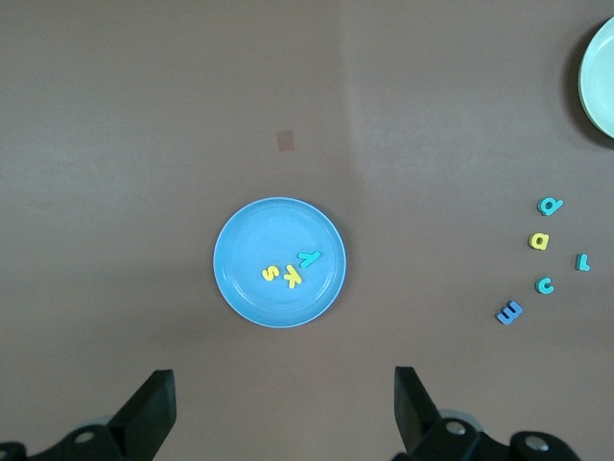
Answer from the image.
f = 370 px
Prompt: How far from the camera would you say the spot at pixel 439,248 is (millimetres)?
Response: 576 mm

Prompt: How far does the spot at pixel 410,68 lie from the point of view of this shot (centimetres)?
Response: 55 cm

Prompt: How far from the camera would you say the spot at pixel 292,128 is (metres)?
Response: 0.56 m

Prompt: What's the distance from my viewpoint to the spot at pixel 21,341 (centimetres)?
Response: 59 cm

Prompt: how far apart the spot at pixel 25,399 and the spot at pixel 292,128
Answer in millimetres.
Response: 614 mm

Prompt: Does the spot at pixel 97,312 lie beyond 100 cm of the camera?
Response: no

